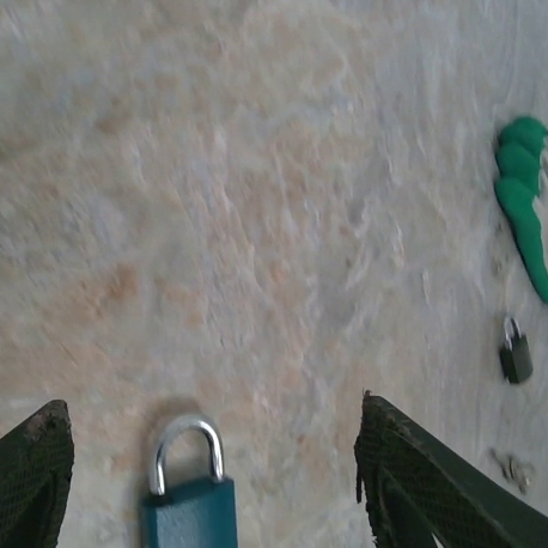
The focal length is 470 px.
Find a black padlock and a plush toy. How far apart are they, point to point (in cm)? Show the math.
Black padlock: at (513, 353), depth ≈ 34.7 cm
Plush toy: at (535, 188), depth ≈ 36.9 cm
Gap across the image ≈ 13.1 cm
Depth gap = 36.9 - 34.7 = 2.2 cm
Total distance = √(gap across the image² + depth gap²) = √(13.1² + 2.2²) = 13.3 cm
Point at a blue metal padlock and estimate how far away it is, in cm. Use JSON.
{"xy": [192, 515], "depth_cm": 16.5}
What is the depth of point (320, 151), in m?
0.245
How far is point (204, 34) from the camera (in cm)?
20.4
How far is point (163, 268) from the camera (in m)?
0.182
